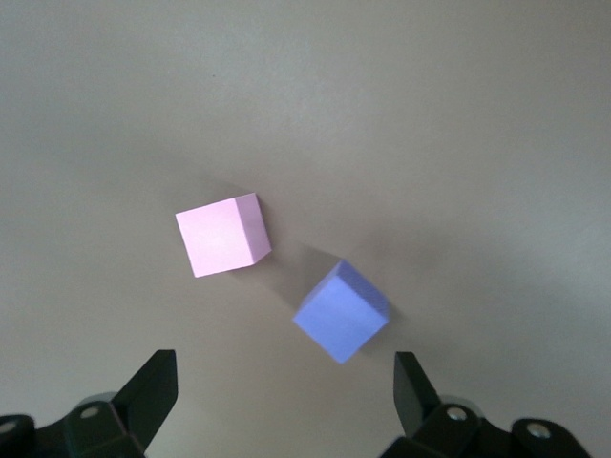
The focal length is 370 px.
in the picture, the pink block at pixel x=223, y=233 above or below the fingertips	Above
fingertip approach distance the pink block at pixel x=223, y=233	168 mm
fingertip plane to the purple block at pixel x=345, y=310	155 mm
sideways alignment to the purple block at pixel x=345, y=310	42 mm right
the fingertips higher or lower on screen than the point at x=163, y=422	Higher
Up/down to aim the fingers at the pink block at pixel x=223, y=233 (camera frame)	Up
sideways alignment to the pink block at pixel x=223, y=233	65 mm left
